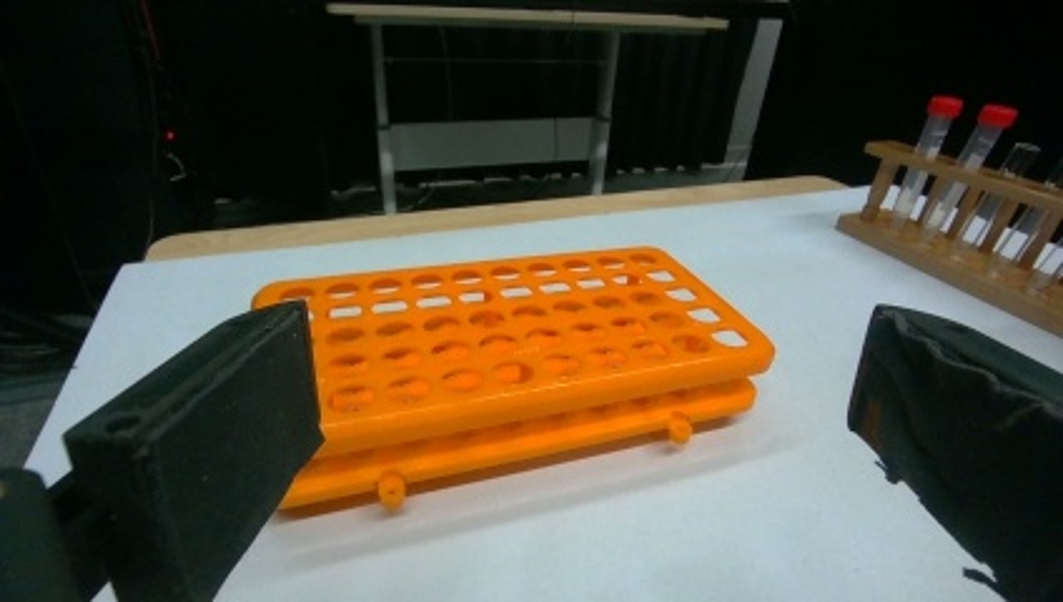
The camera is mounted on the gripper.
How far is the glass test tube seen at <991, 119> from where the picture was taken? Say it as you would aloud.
Sixteen inches
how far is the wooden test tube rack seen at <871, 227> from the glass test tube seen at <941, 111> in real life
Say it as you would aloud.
Four inches
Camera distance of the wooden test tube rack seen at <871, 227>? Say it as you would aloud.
Twenty inches
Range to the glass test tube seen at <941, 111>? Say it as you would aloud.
Seventeen inches
